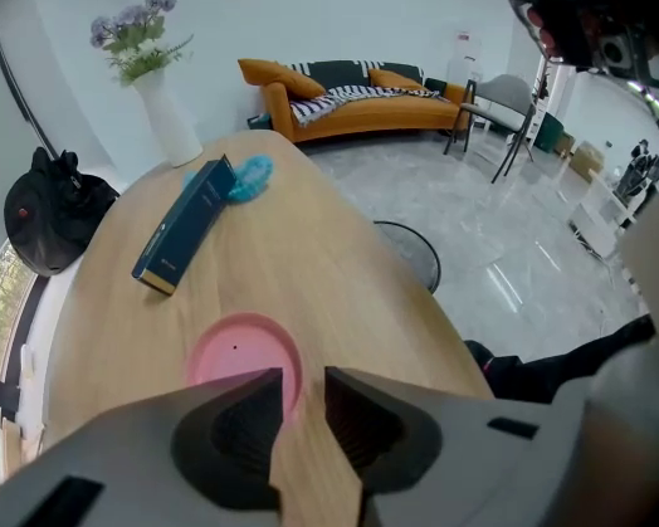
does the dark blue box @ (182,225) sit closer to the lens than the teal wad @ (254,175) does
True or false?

True.

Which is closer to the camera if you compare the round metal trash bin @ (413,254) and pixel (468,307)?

The round metal trash bin @ (413,254).

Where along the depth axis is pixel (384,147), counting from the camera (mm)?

1405 mm.

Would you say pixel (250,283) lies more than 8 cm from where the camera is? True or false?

True.

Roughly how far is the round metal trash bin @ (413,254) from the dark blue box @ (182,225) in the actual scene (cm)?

48.8 cm.

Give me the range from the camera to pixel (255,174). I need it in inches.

9.1 in.

